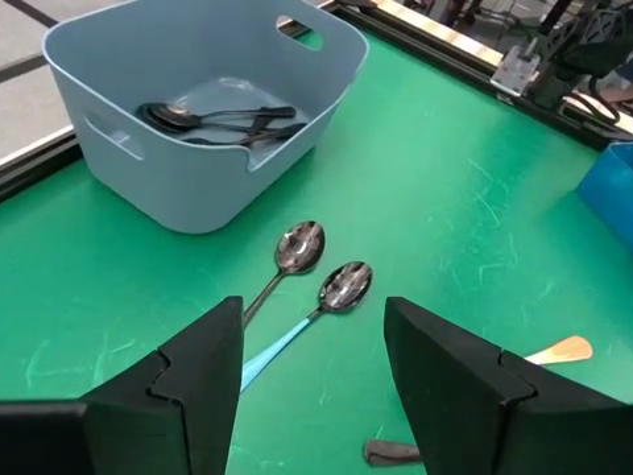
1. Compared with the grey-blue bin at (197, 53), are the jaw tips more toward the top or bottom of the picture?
bottom
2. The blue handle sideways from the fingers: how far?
left: 2.6 centimetres
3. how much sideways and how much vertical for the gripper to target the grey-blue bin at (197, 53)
left: 9.8 centimetres, up: 9.0 centimetres
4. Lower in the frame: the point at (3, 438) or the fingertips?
the point at (3, 438)
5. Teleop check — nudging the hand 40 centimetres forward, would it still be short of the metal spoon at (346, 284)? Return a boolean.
false
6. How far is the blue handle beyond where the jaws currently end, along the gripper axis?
16.6 centimetres
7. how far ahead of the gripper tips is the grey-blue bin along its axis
41.0 centimetres
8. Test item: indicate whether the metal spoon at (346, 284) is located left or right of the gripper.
right
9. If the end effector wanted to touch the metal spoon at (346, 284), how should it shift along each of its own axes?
right: 4.8 centimetres, down: 10.3 centimetres, forward: 23.2 centimetres
